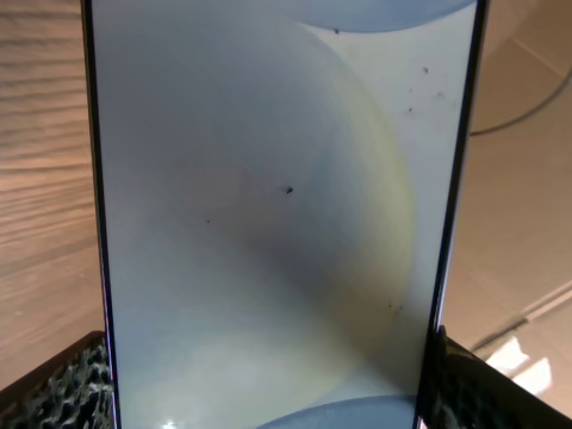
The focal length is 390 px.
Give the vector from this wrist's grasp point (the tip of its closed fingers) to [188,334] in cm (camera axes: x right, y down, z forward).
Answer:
(-1.9, -0.6, -0.7)

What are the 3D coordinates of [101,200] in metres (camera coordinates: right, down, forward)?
(-0.039, -0.003, 0.080)

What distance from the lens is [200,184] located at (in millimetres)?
78

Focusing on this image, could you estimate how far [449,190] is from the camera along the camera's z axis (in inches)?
3.09

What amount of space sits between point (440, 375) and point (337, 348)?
2.3 centimetres

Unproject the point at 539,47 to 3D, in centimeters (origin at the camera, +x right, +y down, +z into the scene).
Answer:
(46.0, -30.5, 71.1)

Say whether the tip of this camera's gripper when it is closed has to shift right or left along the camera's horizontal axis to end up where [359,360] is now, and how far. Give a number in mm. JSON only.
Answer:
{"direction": "right", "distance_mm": 20}

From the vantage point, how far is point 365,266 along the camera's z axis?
0.08 meters

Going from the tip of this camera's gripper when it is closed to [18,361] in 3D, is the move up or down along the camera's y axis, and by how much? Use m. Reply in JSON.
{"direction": "down", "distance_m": 0.080}

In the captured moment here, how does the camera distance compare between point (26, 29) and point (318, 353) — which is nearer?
point (318, 353)

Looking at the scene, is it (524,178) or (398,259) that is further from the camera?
(524,178)

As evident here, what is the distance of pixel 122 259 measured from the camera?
3.26 inches

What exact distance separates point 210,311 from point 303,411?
0.04 meters

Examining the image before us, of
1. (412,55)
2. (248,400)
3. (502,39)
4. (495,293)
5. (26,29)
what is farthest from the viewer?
(495,293)

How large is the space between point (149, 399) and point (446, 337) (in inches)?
2.81

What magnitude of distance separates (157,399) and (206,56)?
7.9 centimetres

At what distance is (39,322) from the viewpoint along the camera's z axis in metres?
0.27

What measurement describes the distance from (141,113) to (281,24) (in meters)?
0.03

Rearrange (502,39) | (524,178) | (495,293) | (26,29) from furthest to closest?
(495,293) → (524,178) → (502,39) → (26,29)

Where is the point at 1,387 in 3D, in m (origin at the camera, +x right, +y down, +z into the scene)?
(-0.230, 0.140, 0.302)

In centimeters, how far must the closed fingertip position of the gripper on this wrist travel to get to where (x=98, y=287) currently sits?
24.5

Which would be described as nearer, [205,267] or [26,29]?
[205,267]

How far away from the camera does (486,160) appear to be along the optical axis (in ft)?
2.63

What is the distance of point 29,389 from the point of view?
62 mm

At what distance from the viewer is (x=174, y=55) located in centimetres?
7.0

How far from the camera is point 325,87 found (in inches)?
2.84

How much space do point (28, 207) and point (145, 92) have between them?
0.14 meters
